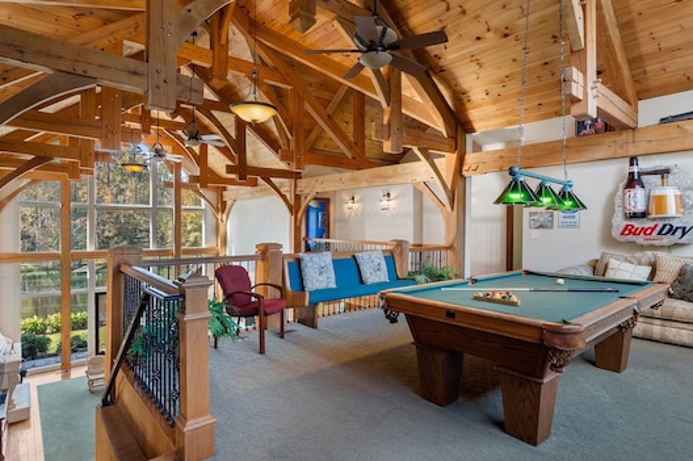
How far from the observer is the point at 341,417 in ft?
9.12

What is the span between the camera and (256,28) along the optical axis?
643cm

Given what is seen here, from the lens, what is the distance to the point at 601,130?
5616 millimetres

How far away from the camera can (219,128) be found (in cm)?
859

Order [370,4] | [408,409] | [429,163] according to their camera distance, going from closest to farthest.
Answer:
[408,409]
[370,4]
[429,163]

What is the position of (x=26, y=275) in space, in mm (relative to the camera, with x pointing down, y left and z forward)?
(1089, 7883, 9680)

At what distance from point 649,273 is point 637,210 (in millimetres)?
845

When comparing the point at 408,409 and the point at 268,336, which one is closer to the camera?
the point at 408,409

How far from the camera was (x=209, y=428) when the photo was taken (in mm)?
2339

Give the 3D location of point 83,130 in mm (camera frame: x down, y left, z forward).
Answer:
(-1371, 3606, 5327)

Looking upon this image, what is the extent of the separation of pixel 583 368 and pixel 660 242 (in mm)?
2511

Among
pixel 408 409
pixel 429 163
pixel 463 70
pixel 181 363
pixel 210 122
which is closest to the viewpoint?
pixel 181 363

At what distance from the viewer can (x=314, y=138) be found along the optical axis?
864 centimetres

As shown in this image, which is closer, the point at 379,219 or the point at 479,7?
the point at 479,7

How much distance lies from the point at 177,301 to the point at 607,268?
5.10 meters

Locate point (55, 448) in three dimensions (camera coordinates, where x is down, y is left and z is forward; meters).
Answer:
(3.33, 4.46, 6.10)

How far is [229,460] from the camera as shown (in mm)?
2304

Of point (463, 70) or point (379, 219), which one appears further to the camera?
point (379, 219)

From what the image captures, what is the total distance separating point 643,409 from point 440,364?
1.51m

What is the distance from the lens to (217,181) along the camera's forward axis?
10.3 m

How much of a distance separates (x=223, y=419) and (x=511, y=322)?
2015 mm

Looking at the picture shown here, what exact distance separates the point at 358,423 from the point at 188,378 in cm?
115

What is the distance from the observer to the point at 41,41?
8.83ft
